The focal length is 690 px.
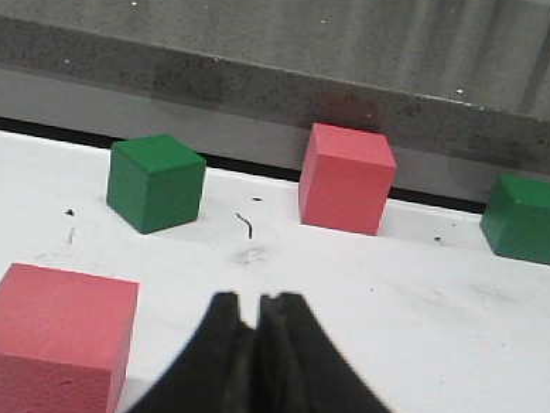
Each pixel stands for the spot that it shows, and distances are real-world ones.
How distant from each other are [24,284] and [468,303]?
0.983 feet

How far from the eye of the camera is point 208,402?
0.082 metres

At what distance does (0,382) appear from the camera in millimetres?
274

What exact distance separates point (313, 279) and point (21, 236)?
0.190 m

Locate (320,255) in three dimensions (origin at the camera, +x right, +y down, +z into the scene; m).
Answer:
(0.032, 0.035, 0.494)

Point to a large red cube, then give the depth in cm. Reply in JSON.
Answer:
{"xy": [48, 362], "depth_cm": 26.9}

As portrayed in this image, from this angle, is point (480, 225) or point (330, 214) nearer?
point (330, 214)

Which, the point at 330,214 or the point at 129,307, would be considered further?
the point at 330,214

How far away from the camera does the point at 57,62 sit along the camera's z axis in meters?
0.543

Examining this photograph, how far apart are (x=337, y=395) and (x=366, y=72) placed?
515mm

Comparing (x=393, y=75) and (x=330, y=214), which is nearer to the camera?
(x=330, y=214)

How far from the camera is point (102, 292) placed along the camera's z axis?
0.308m

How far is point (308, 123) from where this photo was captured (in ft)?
1.857

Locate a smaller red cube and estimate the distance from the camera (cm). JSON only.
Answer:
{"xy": [348, 177], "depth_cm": 50.7}

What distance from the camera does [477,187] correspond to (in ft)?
1.951

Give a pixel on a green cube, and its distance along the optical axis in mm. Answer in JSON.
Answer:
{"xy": [154, 183], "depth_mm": 454}

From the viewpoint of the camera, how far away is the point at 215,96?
1.821 feet

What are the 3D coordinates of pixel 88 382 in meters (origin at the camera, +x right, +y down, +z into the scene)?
(-0.073, 0.069, 0.274)

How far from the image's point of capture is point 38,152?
543 millimetres

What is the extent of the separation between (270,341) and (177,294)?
318 millimetres
